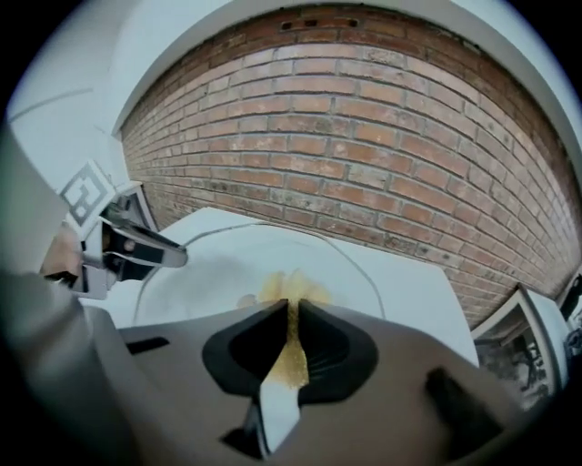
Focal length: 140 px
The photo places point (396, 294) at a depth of 22.1 cm.
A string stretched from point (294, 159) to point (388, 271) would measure 39.8 cm.
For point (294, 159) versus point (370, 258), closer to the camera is point (370, 258).
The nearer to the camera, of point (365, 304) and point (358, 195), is point (365, 304).
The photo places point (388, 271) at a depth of 27.0 cm.
